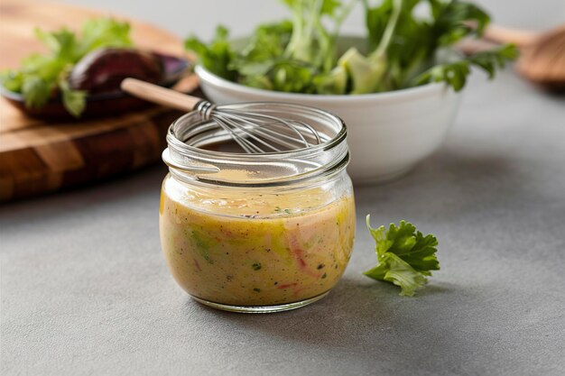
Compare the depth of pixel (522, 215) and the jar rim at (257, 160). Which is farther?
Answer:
Probably pixel (522, 215).
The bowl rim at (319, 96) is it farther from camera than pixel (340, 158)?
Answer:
yes
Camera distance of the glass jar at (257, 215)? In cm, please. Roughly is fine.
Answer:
It's roughly 58 centimeters from the lens.
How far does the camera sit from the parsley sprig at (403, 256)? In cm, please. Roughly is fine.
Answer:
Roughly 63 centimeters.
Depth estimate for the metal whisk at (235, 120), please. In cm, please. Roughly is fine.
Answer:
Close to 66 centimeters.
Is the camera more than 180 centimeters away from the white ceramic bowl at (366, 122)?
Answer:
no
